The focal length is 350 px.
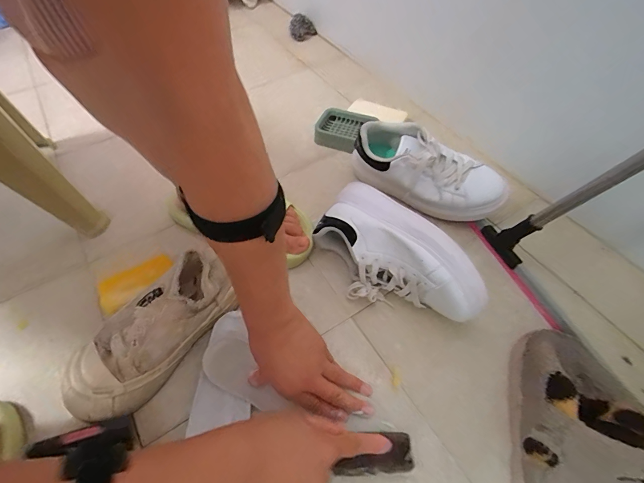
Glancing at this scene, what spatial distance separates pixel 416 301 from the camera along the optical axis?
482mm

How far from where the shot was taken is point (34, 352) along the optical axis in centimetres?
46.8

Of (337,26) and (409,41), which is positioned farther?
(337,26)

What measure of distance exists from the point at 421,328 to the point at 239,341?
0.249 meters

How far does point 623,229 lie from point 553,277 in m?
0.407

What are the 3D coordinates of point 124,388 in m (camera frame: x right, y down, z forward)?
(-0.224, 0.167, 0.394)

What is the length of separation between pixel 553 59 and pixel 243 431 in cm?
58.2

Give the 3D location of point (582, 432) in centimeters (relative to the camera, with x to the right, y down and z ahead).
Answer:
(25.5, 18.7, 34.0)

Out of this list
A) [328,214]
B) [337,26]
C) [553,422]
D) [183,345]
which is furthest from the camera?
[337,26]

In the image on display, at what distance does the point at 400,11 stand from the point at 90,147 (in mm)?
689

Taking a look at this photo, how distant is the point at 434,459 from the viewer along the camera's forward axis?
398mm

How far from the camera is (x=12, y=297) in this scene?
52.2cm

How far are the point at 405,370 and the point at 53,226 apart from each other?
2.059 feet

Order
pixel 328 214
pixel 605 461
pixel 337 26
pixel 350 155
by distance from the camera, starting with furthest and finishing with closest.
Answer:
pixel 337 26 > pixel 350 155 > pixel 328 214 > pixel 605 461

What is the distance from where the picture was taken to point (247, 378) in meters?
0.433

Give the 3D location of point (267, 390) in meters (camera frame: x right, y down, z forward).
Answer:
(-0.068, 0.184, 0.431)

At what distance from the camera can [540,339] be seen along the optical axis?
42.8cm

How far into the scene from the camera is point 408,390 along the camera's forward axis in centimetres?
44.0

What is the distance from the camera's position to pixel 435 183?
0.546m

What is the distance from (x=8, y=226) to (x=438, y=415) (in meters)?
0.753

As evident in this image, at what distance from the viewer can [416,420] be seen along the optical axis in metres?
0.420

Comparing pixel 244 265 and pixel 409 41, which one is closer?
pixel 244 265

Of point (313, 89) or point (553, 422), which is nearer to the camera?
point (553, 422)
